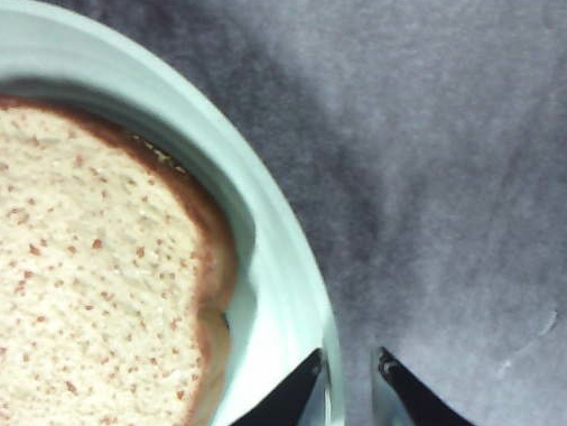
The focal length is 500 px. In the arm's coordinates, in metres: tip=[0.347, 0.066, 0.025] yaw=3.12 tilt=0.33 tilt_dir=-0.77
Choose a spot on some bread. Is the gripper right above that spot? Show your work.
Bread: at (109, 259)
Going straight down, the gripper lands at: (361, 346)
Error right in the picture ≈ -0.066 m
Error up in the picture ≈ 0.025 m
Picture right, in the arm's axes = (cos(yaw), sin(yaw)) = (cos(3.12), sin(3.12)) = (-1.000, 0.022)
Picture up, in the arm's axes = (-sin(yaw), cos(yaw)) = (-0.022, -1.000)
Move = error right × picture right + error up × picture up = -0.066 × (-1.000, 0.022) + 0.025 × (-0.022, -1.000) = (0.065, -0.026) m
Goal = tip + move = (0.347, 0.066) + (0.065, -0.026) = (0.412, 0.040) m
Length of the move = √(0.065² + (-0.026)²) = 0.070 m
Lined up (within 0.02 m)? 0.070 ≥ 0.02, so no
